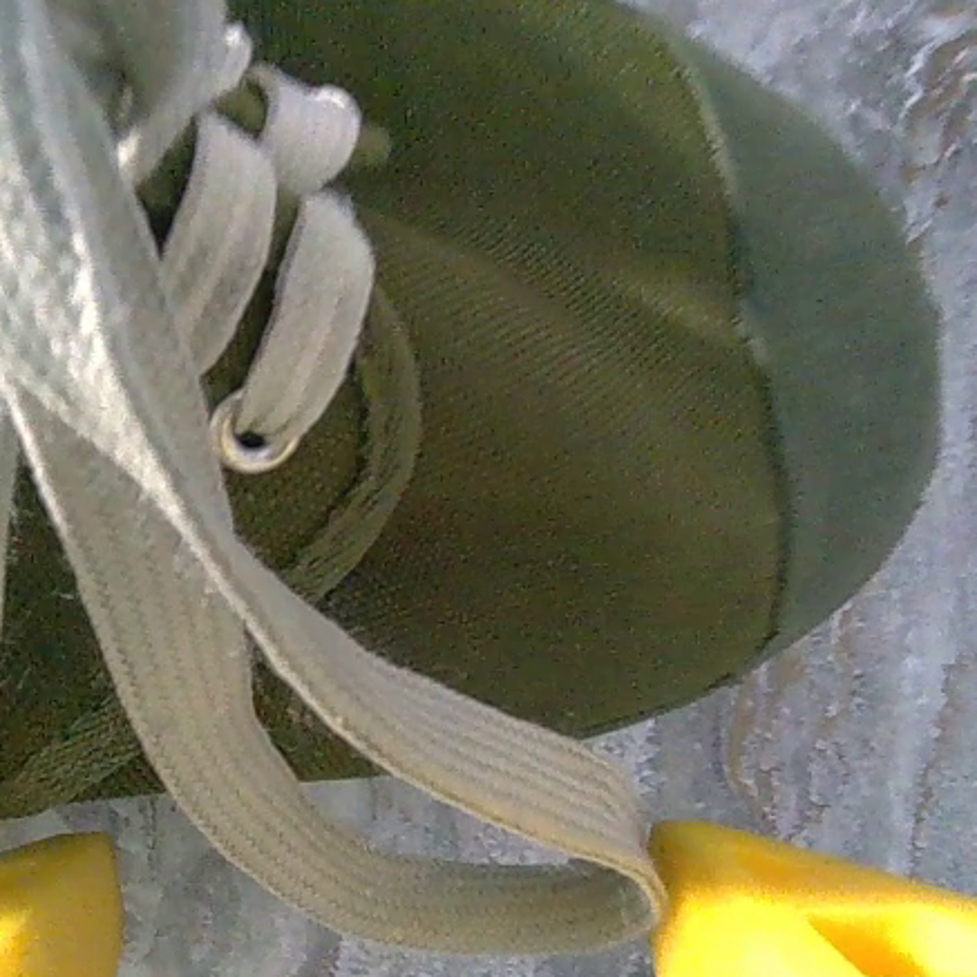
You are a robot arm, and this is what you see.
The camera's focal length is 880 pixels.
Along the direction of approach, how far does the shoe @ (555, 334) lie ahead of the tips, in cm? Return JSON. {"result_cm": 2.5}
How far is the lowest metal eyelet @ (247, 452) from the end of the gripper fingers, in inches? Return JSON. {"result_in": 1.9}
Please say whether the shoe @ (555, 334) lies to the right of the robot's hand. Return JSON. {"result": true}
